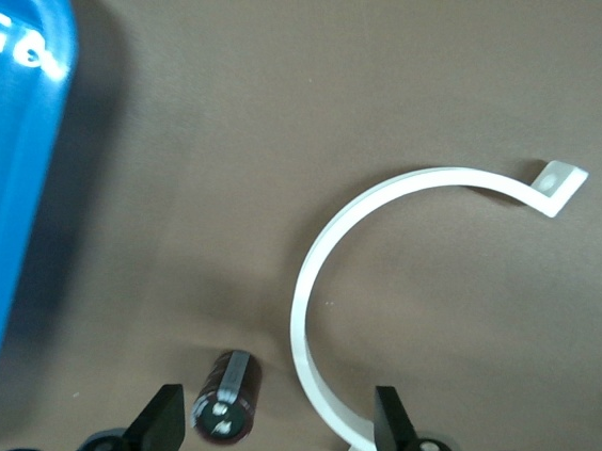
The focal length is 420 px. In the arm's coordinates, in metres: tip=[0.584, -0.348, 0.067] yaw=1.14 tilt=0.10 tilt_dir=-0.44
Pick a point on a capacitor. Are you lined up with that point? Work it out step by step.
Capacitor: pixel (227, 398)
Where the gripper would land: (286, 347)
Gap right in the picture ≈ -0.025 m
Gap up in the picture ≈ -0.007 m
Picture right, in the arm's axes = (cos(yaw), sin(yaw)) = (cos(1.14), sin(1.14)) = (0.418, 0.909)
Picture up, in the arm's axes = (-sin(yaw), cos(yaw)) = (-0.909, 0.418)
Move = gap right × picture right + gap up × picture up = -0.025 × (0.418, 0.909) + (-0.007) × (-0.909, 0.418) = (-0.004, -0.026) m
New position = tip + move = (0.584, -0.348) + (-0.004, -0.026) = (0.580, -0.374) m
Length of the move = √((-0.004)² + (-0.026)²) = 0.026 m
Lined up (within 0.02 m)? 0.026 ≥ 0.02, so no
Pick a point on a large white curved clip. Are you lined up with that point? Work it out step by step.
Large white curved clip: pixel (299, 321)
Where the gripper would land: (286, 347)
Gap right in the picture ≈ 0.008 m
Gap up in the picture ≈ 0.023 m
Picture right, in the arm's axes = (cos(yaw), sin(yaw)) = (cos(1.14), sin(1.14)) = (0.418, 0.909)
Picture up, in the arm's axes = (-sin(yaw), cos(yaw)) = (-0.909, 0.418)
Move = gap right × picture right + gap up × picture up = 0.008 × (0.418, 0.909) + 0.023 × (-0.909, 0.418) = (-0.018, 0.017) m
New position = tip + move = (0.584, -0.348) + (-0.018, 0.017) = (0.566, -0.331) m
Length of the move = √((-0.018)² + 0.017²) = 0.025 m
Lined up (within 0.02 m)? 0.025 ≥ 0.02, so no
